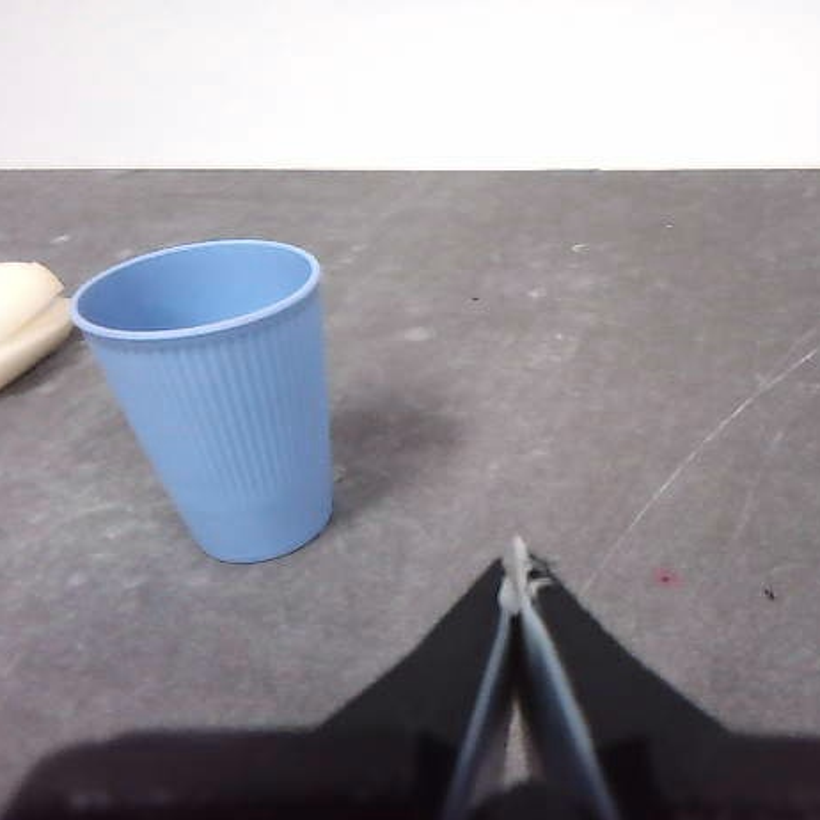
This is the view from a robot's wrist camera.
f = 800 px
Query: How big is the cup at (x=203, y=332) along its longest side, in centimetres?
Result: I'd guess 11.9cm.
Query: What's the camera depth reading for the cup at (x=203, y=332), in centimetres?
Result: Approximately 24.8cm.
